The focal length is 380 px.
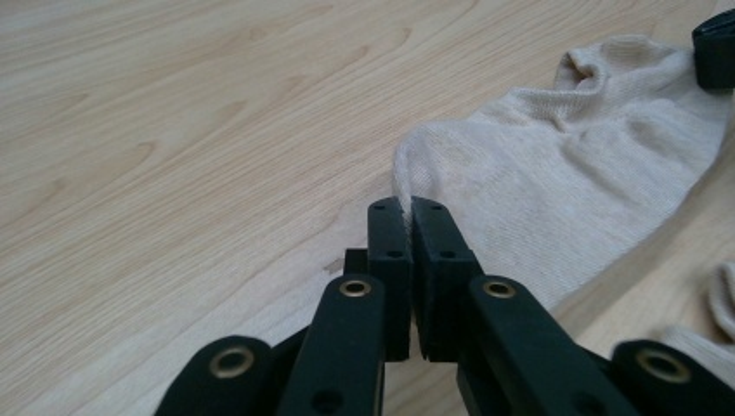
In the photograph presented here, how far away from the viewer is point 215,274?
0.487ft

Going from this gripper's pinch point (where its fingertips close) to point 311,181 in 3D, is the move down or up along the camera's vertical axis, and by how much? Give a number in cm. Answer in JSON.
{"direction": "up", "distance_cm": 2.0}

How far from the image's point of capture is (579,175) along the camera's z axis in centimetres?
15.9

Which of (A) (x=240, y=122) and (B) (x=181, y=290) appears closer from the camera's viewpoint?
(B) (x=181, y=290)

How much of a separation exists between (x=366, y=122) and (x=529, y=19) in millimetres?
146

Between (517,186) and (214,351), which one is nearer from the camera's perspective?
(214,351)

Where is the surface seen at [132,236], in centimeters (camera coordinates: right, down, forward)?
(-10.0, 1.2, 16.0)

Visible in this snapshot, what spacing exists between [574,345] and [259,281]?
0.381 feet

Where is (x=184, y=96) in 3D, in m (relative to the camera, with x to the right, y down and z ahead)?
(-0.104, -0.064, 0.212)

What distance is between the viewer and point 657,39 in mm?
234

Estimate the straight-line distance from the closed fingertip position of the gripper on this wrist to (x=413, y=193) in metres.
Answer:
0.029

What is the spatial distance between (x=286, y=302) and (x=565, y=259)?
9.8cm

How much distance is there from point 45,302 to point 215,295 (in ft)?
0.216

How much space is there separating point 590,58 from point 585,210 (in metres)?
0.100

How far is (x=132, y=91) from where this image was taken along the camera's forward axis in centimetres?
21.6

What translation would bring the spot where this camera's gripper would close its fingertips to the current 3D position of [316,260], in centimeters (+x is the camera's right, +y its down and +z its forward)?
(-3.0, 1.4, 3.8)

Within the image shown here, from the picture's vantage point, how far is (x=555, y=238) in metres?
0.127

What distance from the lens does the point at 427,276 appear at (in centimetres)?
8.1

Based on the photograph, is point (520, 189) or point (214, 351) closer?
point (214, 351)

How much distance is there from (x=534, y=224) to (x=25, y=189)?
0.225 meters

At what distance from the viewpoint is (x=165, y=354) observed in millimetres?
131

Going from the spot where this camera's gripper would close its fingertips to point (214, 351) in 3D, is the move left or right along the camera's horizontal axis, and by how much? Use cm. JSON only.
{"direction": "left", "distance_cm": 3.4}

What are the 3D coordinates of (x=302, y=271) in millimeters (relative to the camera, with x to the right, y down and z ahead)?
(-26, 25, 149)

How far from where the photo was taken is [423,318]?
0.274ft

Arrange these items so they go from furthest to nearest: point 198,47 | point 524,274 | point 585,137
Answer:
point 198,47, point 585,137, point 524,274

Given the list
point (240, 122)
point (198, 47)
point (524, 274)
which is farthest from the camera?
point (198, 47)

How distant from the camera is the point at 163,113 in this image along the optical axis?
0.204 metres
